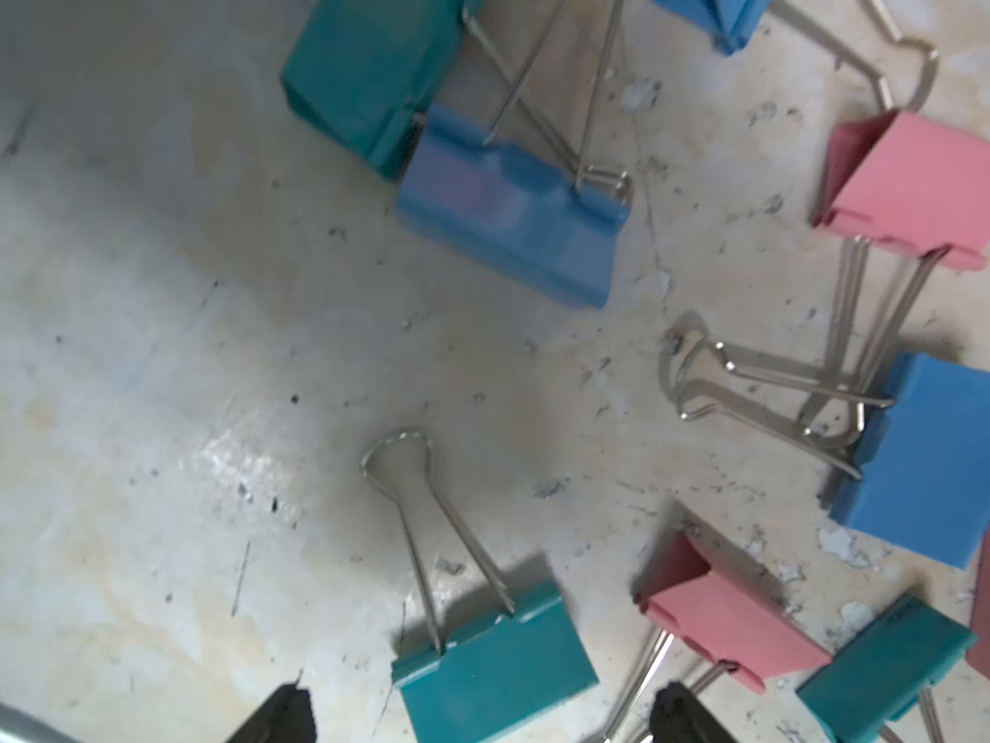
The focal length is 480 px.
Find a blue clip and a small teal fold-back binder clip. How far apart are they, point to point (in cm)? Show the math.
Blue clip: at (940, 450), depth ~ 13.6 cm
Small teal fold-back binder clip: at (509, 666), depth ~ 13.0 cm
Difference in the image plane ~ 13.4 cm
Depth difference = 13.6 - 13.0 = 0.6 cm
Total distance = sqrt(difference in the image plane**2 + depth difference**2) = sqrt(13.4**2 + 0.6**2) = 13.4 cm
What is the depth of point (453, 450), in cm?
13.0
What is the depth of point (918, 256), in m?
0.137
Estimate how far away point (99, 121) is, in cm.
10.4
